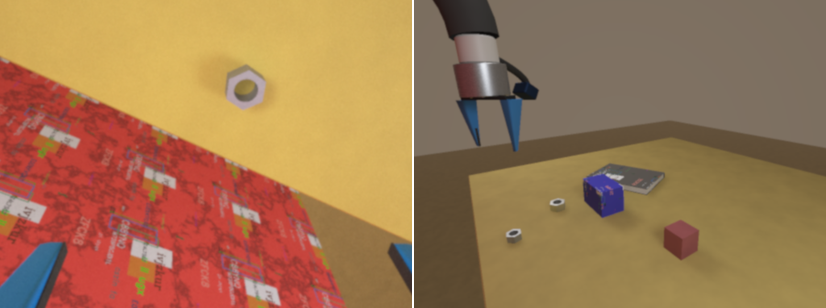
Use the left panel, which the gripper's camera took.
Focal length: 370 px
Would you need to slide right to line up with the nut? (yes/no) Yes.
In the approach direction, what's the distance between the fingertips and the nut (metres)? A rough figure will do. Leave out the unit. 0.17
